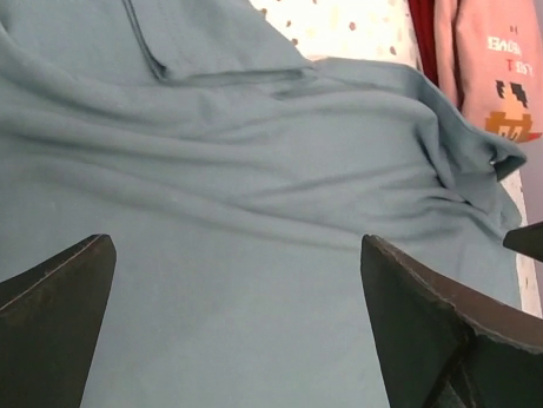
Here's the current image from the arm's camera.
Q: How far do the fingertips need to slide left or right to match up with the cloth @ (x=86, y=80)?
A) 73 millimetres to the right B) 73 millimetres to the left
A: B)
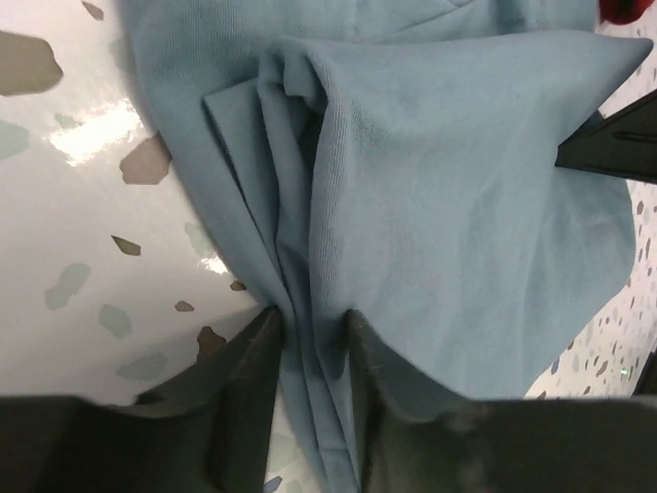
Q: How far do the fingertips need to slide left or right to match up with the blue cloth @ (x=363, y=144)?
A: 18 millimetres to the right
